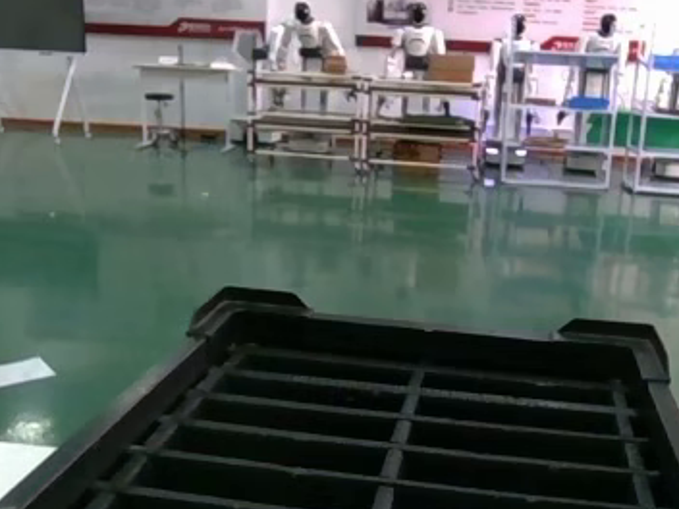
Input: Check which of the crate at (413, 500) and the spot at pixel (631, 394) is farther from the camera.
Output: The spot at pixel (631, 394).
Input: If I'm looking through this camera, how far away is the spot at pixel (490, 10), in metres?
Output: 6.87 metres.
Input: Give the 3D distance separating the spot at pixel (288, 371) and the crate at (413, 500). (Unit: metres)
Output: 0.20 metres.
